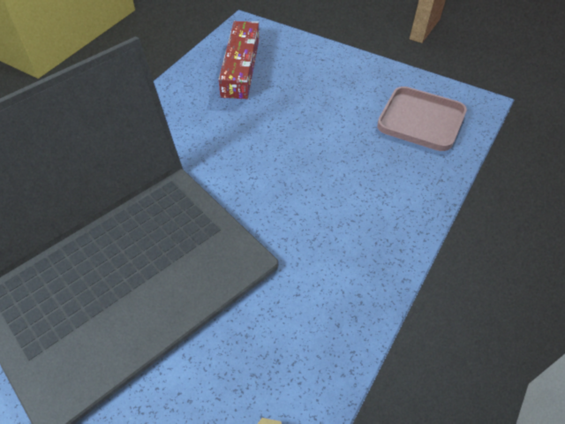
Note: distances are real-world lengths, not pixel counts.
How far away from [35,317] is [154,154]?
249mm

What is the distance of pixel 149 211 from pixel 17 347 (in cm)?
22.3

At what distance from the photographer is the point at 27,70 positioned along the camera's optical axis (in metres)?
2.125

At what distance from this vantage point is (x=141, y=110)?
0.611 metres

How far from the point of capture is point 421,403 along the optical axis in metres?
1.320

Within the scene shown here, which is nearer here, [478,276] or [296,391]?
[296,391]

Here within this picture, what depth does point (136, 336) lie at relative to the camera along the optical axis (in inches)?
21.23

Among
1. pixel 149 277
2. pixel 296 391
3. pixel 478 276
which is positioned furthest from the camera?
pixel 478 276

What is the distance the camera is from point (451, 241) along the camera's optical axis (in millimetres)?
1639

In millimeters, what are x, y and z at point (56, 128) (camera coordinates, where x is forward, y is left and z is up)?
(547, 257, 95)

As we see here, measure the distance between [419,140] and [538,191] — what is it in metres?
1.238

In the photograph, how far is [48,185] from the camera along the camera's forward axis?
0.570 metres

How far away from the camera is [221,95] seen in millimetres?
805

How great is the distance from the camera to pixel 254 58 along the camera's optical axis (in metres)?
0.859

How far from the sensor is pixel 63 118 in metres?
0.547

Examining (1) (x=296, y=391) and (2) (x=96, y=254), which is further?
(2) (x=96, y=254)

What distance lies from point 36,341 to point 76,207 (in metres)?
0.168

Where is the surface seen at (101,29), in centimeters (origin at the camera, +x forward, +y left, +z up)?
(232.8, 87.1, 87.5)

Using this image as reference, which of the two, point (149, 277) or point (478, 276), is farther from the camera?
point (478, 276)

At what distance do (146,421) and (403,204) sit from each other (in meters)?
0.416

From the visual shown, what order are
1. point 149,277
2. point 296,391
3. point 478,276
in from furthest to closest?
point 478,276 > point 149,277 > point 296,391

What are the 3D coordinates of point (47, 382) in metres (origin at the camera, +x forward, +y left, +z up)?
(0.505, 0.247, -0.179)

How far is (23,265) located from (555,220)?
5.403 feet
